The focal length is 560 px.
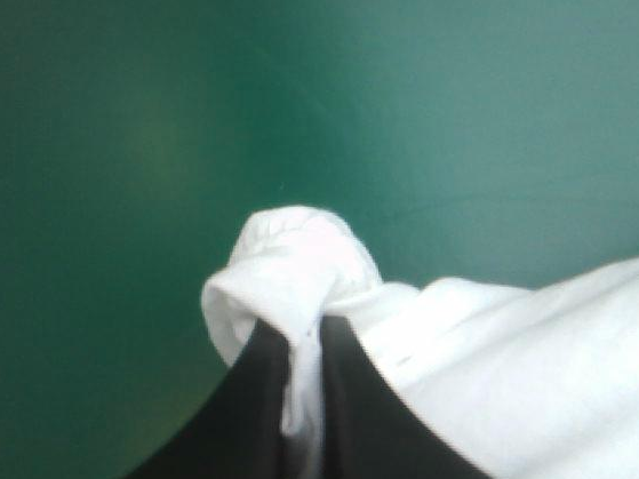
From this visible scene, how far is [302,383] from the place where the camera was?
0.10 metres

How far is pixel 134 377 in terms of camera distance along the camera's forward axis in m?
0.23

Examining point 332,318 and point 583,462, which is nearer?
point 332,318

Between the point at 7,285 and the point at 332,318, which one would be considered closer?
the point at 332,318

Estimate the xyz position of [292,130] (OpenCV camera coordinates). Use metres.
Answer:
(-0.011, -0.045, 0.229)

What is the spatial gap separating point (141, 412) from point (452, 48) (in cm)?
18.7

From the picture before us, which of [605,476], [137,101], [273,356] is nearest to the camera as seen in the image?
[273,356]

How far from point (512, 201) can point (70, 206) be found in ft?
0.60

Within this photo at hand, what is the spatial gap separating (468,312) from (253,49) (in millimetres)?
139

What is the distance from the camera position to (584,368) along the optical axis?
17.4 cm

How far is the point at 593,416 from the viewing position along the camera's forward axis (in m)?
0.17

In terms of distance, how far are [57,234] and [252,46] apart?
0.12m

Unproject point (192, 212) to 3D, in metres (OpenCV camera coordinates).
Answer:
(-0.053, -0.011, 0.234)

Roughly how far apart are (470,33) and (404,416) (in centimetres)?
17.8

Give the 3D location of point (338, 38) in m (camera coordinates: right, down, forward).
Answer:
(0.008, -0.083, 0.230)

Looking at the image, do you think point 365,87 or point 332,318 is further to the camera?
point 365,87

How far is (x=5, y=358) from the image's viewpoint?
0.24m

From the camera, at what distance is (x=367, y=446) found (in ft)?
0.24

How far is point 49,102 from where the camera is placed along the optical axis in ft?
0.85

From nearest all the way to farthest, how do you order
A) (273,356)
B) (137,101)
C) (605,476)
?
1. (273,356)
2. (605,476)
3. (137,101)

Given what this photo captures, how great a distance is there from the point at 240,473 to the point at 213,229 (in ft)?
0.56

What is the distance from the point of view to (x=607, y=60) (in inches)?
8.09

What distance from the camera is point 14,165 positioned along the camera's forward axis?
258 millimetres
